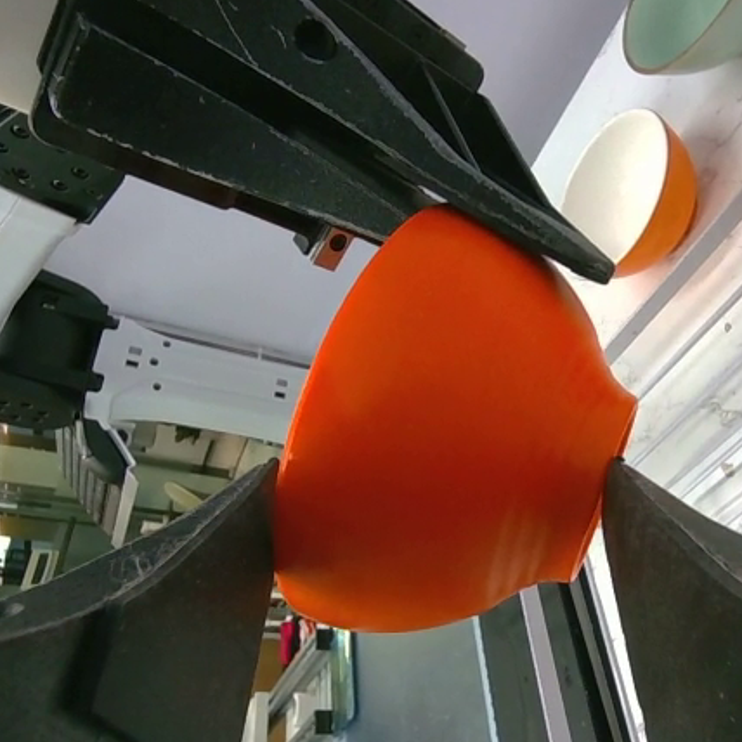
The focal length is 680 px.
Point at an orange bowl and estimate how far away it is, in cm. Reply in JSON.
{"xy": [463, 418], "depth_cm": 12.9}
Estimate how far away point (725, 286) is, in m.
0.42
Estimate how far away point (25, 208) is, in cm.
29.1
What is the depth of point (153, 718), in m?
0.08
